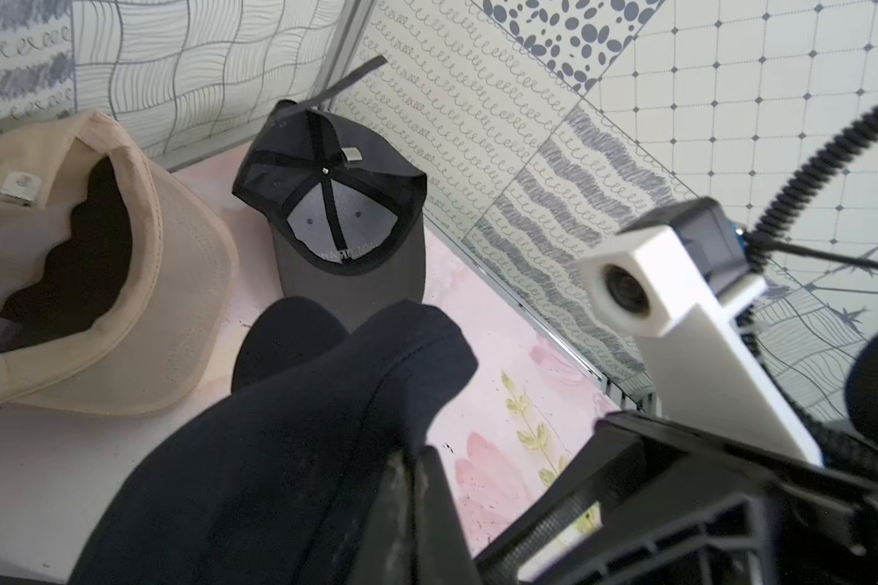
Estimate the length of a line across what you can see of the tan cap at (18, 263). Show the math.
Real span ~ 16.5 cm
Endpoints: (5, 134), (34, 405)
Span in pixels = sqrt((34 - 5)**2 + (405 - 134)**2) = 273 px
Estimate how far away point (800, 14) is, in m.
0.427
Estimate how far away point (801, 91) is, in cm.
45.2
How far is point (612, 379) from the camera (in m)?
0.729
